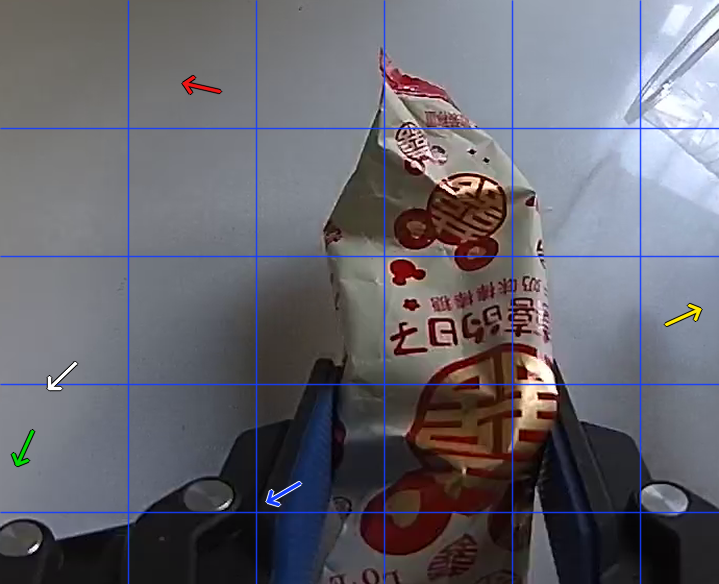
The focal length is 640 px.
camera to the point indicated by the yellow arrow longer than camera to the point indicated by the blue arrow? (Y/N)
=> Y
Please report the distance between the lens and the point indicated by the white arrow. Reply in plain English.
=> Depth: 14.1 centimetres.
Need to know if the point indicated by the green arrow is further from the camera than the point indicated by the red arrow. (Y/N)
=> N
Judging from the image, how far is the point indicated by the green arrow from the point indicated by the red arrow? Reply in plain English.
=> Best guess: 12.0 centimetres.
